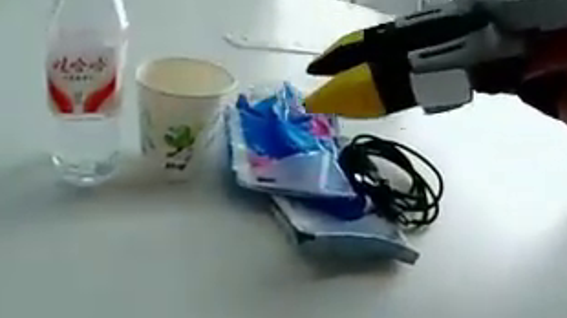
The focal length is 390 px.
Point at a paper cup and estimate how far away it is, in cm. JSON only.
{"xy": [191, 101], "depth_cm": 24.8}
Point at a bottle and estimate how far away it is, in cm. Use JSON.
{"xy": [88, 26], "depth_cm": 20.1}
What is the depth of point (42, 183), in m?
0.268
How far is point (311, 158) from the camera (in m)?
0.277
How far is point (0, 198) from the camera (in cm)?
24.7
